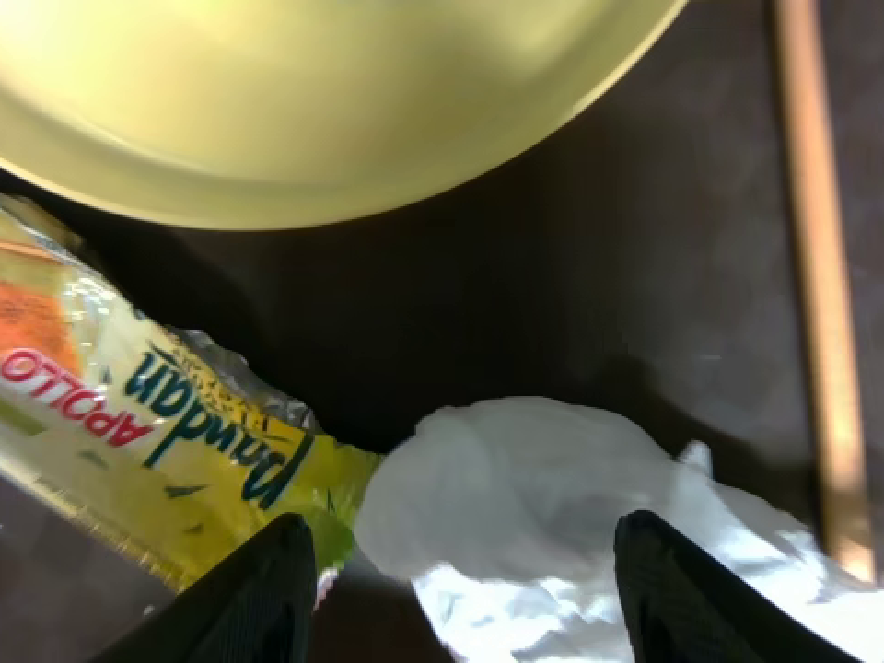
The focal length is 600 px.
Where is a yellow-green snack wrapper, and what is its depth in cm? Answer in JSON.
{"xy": [142, 415], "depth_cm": 12.1}
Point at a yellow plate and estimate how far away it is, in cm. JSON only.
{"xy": [273, 93], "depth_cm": 12.2}
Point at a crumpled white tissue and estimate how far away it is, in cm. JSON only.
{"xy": [531, 498], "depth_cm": 10.2}
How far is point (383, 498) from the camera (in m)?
0.10
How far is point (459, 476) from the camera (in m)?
0.10
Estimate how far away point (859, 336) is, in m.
0.12
